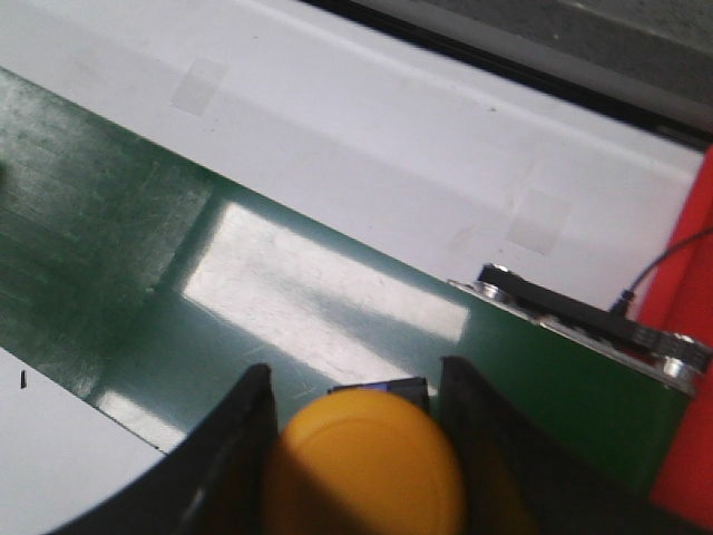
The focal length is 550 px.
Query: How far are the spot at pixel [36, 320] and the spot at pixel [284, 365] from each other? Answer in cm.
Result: Best guess: 15.0 centimetres.
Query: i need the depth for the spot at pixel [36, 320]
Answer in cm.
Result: It's about 31.8 centimetres away.
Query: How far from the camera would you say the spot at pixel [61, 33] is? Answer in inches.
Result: Estimated at 18.2 inches.
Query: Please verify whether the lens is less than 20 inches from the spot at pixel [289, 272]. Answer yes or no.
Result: yes
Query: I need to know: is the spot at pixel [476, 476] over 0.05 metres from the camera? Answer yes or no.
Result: yes
